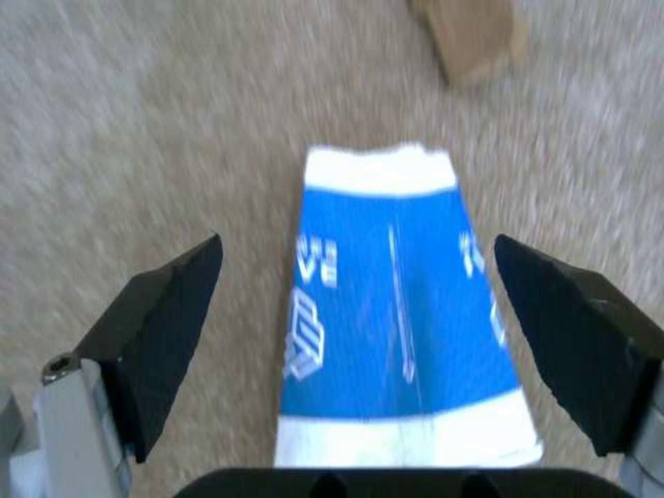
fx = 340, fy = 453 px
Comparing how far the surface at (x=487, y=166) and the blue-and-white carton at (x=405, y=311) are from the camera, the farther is the surface at (x=487, y=166).
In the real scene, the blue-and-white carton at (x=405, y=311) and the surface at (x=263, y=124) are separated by 5 in, point to point.
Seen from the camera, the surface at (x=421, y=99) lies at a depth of 9 in.
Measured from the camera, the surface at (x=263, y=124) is 9 in away.
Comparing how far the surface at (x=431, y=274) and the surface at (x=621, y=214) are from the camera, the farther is the surface at (x=621, y=214).
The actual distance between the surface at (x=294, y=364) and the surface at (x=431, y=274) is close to 3 in.
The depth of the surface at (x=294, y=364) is 7 in.
